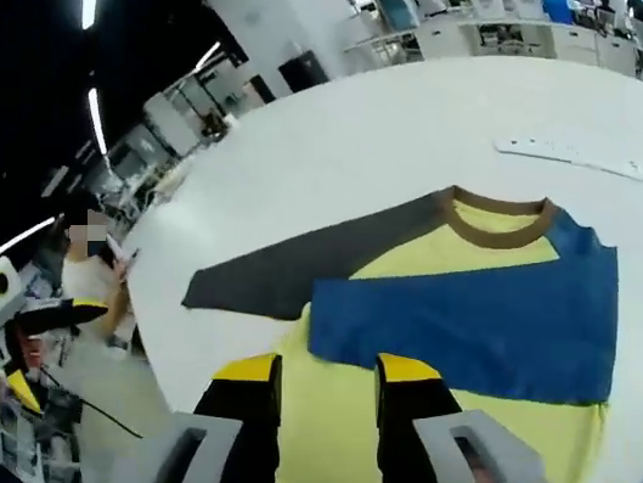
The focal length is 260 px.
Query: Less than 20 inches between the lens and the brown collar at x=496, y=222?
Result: yes
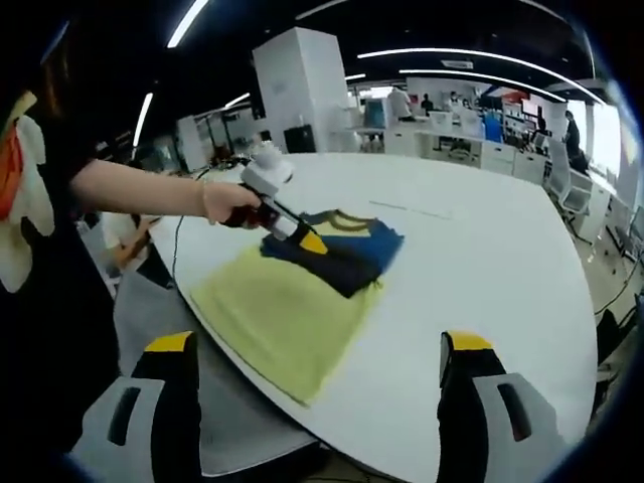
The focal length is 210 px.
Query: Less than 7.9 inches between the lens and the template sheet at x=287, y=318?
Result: no
